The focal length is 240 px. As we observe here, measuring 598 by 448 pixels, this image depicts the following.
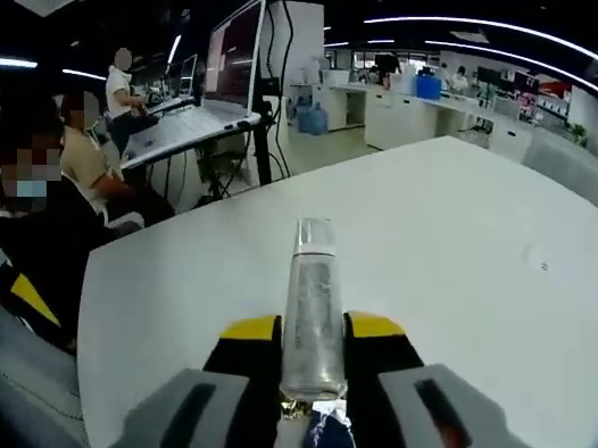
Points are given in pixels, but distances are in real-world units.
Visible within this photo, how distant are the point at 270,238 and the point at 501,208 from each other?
44.4cm

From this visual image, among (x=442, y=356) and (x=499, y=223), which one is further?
(x=499, y=223)

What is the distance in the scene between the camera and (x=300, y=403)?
154 mm

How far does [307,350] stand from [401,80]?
111.55 inches

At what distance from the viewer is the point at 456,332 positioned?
0.185 metres

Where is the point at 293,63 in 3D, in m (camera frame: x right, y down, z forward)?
(-0.134, -2.793, 3.493)

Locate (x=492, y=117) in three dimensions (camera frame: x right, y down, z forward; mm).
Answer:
(1826, -983, 1537)

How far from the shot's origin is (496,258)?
0.830 ft

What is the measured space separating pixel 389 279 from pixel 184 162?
168.9 cm

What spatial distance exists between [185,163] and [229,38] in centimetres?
134.7

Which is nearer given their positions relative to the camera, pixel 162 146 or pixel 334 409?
pixel 334 409

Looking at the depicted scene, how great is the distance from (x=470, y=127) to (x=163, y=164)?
466.3 cm

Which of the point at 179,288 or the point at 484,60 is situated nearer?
the point at 179,288

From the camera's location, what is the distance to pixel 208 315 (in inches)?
9.14

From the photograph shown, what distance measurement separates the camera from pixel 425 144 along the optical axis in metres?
0.671

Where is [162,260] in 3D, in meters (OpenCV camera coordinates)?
(-0.198, 0.056, 0.303)

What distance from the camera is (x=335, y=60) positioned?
175.77 inches

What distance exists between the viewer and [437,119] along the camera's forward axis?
215.5cm

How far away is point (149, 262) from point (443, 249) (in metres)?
0.419

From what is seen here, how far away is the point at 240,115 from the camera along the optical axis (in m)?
0.402

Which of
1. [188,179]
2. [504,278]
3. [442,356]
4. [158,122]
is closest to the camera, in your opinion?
[442,356]

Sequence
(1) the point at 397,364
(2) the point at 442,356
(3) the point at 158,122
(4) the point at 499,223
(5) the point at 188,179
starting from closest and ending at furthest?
(1) the point at 397,364, (2) the point at 442,356, (4) the point at 499,223, (3) the point at 158,122, (5) the point at 188,179

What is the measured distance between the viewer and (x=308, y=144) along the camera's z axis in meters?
2.885
